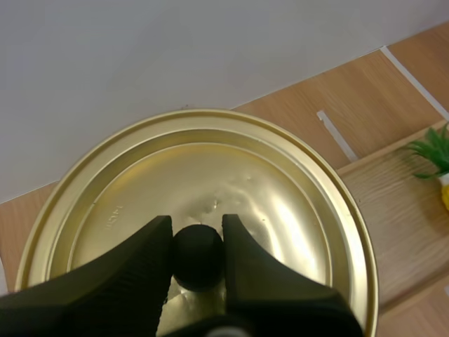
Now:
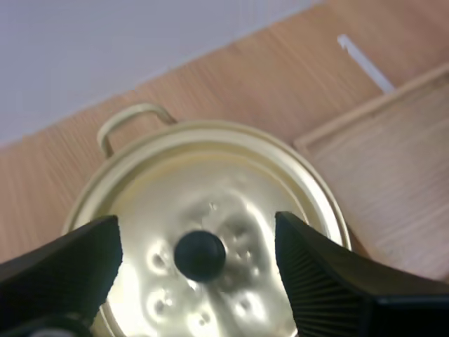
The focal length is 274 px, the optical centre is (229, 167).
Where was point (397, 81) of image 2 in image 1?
[359, 151]
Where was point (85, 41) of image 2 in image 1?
[127, 115]
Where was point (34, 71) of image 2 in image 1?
[87, 135]
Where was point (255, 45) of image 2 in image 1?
[252, 114]
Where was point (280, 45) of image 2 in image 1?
[272, 115]
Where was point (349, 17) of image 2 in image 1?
[327, 95]
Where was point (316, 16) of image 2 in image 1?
[302, 92]
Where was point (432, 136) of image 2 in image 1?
[380, 199]
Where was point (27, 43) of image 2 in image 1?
[87, 120]
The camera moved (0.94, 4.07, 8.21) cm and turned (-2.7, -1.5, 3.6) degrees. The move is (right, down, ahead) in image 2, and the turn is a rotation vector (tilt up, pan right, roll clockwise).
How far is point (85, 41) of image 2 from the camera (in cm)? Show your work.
Match in image 1: (127, 115)
Lens distortion: small
With the camera's turn undone = (127, 115) rotated by (2.7, 1.5, -3.6) degrees = (131, 108)
Parallax in y = 108 - 41 = 67 px
Pixels from centre = 108 - 167 = -59 px
Depth = (focal length × move down - pixels from centre × move ahead) / parallax = (274 × 4.07 - (-59) × 8.21) / 67 = (1115.18 - (-484.39)) / 67 = 1599.57 / 67 = 23.9 cm
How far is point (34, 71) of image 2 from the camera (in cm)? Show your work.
Match in image 1: (87, 135)
Lens distortion: small
With the camera's turn undone = (87, 135) rotated by (2.7, 1.5, -3.6) degrees = (93, 131)
Parallax in y = 131 - 71 = 60 px
Pixels from centre = 131 - 167 = -36 px
Depth = (focal length × move down - pixels from centre × move ahead) / parallax = (274 × 4.07 - (-36) × 8.21) / 60 = (1115.18 - (-295.56)) / 60 = 1410.74 / 60 = 23.5 cm
